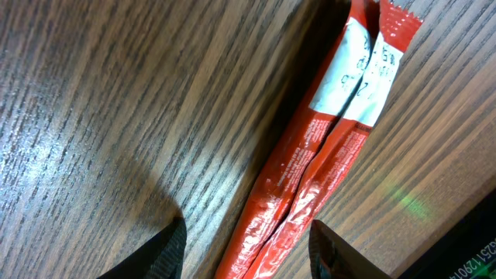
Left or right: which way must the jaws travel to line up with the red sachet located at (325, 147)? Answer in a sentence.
Relative to my fingers, the red sachet located at (325, 147) is on my right.
